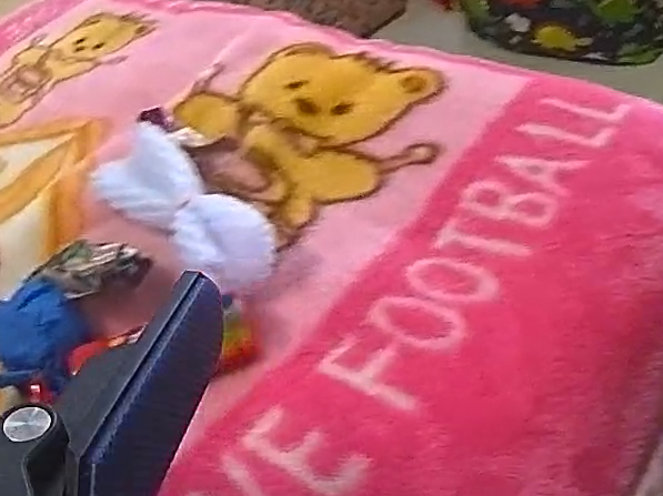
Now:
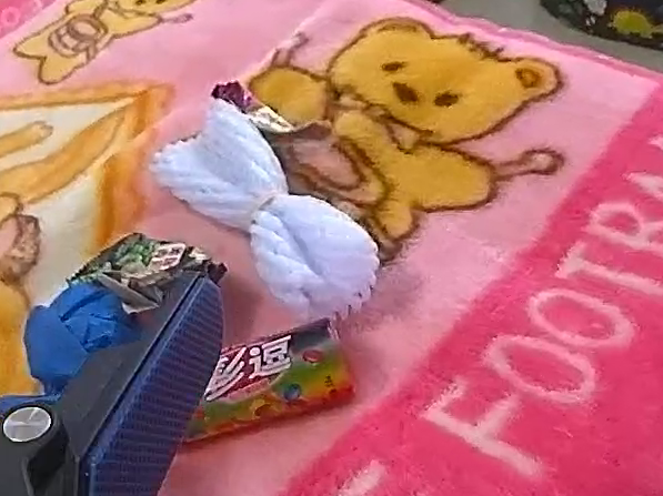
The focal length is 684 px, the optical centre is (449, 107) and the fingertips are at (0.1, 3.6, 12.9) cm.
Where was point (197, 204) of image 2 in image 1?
[128, 211]
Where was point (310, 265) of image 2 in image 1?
[218, 248]
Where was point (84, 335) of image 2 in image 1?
[37, 319]
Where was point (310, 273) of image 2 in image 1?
[218, 254]
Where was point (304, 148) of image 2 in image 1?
[221, 160]
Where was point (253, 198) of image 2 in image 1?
[173, 200]
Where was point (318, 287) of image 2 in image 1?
[224, 266]
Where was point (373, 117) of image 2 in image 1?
[278, 129]
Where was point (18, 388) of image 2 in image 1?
out of view
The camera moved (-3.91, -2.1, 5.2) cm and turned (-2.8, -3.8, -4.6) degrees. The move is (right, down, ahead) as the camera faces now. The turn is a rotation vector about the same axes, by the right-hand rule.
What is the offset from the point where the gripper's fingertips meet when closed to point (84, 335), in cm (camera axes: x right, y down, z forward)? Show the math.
Match in image 1: (37, 319)
Lens distortion: large, but it has little effect on this depth
Corrected for the turn = (37, 319) rotated by (2.8, 3.8, 4.6) degrees = (88, 246)
Disparity in y = 246 - 335 = -89 px
Pixels from centre = 246 - 107 = 139 px
Depth = (focal length * move down - pixels from centre * move ahead) / disparity = (684 * (-2.1) - 139 * 5.2) / (-89) = (-1436.4 - 722.8) / (-89) = -2159.2 / (-89) = 24.3 cm
Right of the camera ~ -15.1 cm
Down from the camera ~ 9.5 cm
Offset = (right, down, depth) - fingertips = (-15.1, 9.5, 24.3) - (0.1, 3.6, 12.9) = (-15.2, 5.9, 11.4) cm
Would the fingertips close on that exact spot? no
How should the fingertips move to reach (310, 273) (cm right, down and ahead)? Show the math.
Match in image 1: (218, 254)
Lens distortion: large, but it has little effect on this depth
Corrected for the turn = (218, 254) rotated by (2.8, 3.8, 4.6) degrees = (260, 200)
Disparity in y = 200 - 273 = -73 px
Pixels from centre = 200 - 107 = 93 px
Depth = (focal length * move down - pixels from centre * move ahead) / disparity = (684 * (-2.1) - 93 * 5.2) / (-73) = (-1436.4 - 483.6) / (-73) = -1920 / (-73) = 26.3 cm
Right of the camera ~ -5.5 cm
Down from the camera ~ 6.6 cm
Offset = (right, down, depth) - fingertips = (-5.5, 6.6, 26.3) - (0.1, 3.6, 12.9) = (-5.6, 3.0, 13.4) cm
Would the fingertips close on that exact spot? no
